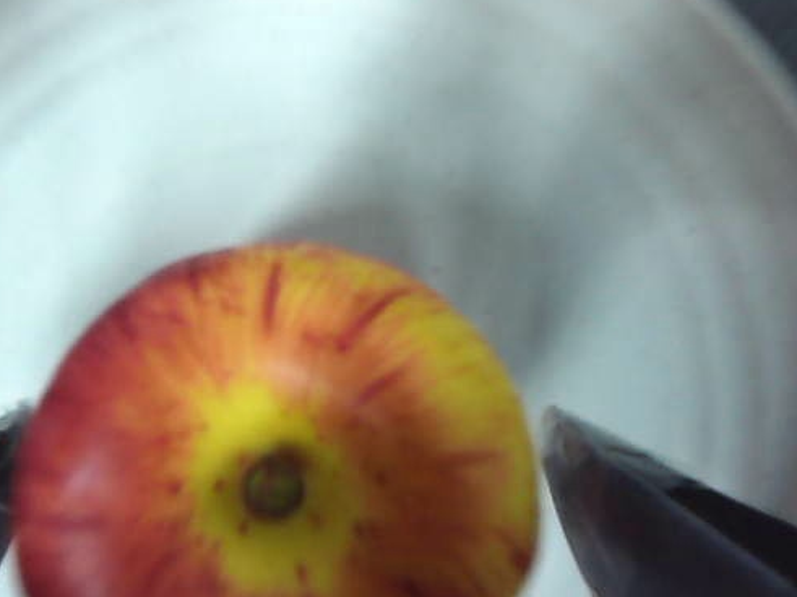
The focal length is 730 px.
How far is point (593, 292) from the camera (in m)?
0.149
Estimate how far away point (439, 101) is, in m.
0.140
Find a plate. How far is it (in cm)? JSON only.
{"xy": [492, 98], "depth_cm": 13.9}
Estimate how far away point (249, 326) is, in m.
0.085
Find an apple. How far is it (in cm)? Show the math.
Position in the image: (283, 435)
Endpoints: (18, 462), (532, 458)
Span in pixels = sqrt((532 - 18)^2 + (462 - 458)^2) = 514 px
Real span: about 6.2 cm
Distance = focal length * real span / span in pixels = 730 * 6.2 / 514 = 8.8 cm
